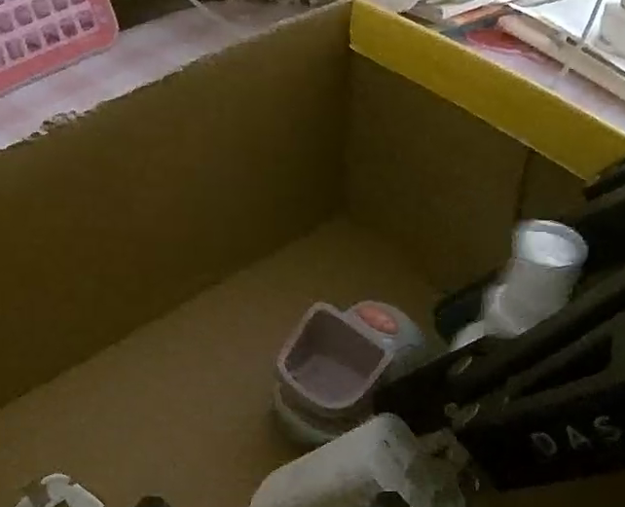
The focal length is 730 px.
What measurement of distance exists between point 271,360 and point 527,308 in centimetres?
14.9

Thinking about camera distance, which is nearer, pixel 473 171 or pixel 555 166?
pixel 555 166

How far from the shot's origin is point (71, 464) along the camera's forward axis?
261 millimetres

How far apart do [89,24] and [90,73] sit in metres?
0.05

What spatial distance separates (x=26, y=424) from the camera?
27.3 cm

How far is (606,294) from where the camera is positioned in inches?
5.39

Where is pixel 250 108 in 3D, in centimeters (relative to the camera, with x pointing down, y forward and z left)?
(-5.8, 28.4, 2.4)

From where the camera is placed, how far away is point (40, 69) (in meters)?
0.49

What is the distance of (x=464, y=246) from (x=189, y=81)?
0.437 feet

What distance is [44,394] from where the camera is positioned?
284mm

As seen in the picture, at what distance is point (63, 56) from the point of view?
1.642 ft

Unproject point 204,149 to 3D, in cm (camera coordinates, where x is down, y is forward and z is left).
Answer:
(-4.1, 28.1, 4.1)

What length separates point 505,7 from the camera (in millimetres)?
543

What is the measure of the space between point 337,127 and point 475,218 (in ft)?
0.25

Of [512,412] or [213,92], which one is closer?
[512,412]

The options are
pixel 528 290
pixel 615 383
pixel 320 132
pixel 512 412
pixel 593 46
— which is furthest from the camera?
pixel 593 46

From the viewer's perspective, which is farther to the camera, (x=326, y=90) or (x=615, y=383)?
(x=326, y=90)

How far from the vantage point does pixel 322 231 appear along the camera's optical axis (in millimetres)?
360

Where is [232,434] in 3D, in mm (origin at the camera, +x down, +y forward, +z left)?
(70, 275, 31)

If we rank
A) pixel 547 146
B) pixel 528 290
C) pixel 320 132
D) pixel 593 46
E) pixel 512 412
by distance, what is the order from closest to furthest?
1. pixel 512 412
2. pixel 528 290
3. pixel 547 146
4. pixel 320 132
5. pixel 593 46

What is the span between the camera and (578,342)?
0.13 meters

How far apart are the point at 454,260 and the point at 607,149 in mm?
102

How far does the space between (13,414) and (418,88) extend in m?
0.21
